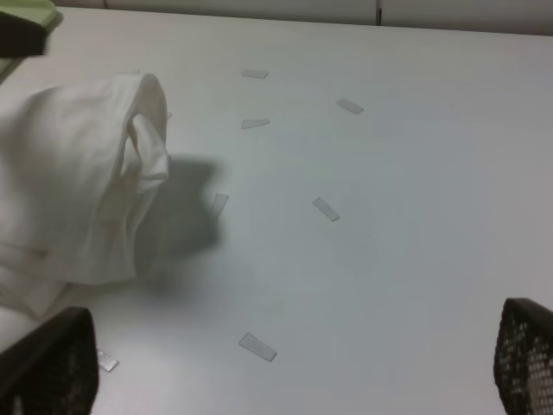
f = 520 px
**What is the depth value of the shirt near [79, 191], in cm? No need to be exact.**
about 37 cm

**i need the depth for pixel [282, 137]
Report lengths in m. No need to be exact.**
about 0.54 m

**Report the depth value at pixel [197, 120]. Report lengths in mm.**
about 576 mm

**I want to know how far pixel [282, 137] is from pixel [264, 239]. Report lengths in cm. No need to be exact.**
about 14 cm

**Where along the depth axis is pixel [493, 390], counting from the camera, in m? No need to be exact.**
about 0.35 m

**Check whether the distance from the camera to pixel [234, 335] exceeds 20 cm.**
yes

